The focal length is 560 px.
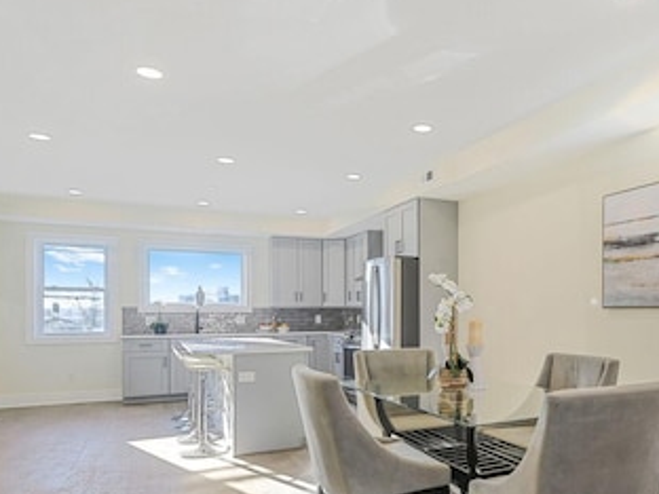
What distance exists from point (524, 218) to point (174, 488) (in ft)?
10.9

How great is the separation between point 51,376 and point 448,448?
21.1ft

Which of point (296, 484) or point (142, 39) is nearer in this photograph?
point (142, 39)

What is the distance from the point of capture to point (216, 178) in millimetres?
6088

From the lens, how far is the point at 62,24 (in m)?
3.04

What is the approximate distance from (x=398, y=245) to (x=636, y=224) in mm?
2918

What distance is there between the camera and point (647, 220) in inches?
126

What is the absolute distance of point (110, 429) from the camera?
5.99m

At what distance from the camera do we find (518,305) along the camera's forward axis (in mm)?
4535

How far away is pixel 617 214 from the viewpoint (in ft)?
11.3

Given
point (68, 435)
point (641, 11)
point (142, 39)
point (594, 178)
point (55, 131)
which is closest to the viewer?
point (641, 11)

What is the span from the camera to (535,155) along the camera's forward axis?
391 centimetres

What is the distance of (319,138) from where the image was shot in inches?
178

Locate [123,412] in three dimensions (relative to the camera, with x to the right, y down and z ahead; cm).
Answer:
(-228, 197, 698)

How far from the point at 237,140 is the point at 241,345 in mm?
1919

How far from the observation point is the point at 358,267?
800cm

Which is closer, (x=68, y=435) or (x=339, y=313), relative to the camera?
(x=68, y=435)

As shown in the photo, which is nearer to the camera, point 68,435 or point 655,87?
point 655,87

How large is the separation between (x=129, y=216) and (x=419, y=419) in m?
5.49

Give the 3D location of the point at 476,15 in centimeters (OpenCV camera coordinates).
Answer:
(68, -103, 256)

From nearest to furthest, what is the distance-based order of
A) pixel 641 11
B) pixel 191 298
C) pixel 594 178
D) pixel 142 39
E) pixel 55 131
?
pixel 641 11, pixel 142 39, pixel 594 178, pixel 55 131, pixel 191 298

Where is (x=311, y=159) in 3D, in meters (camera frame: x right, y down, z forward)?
(-0.09, -0.74, 5.17)

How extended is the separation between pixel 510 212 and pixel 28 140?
3.86 metres
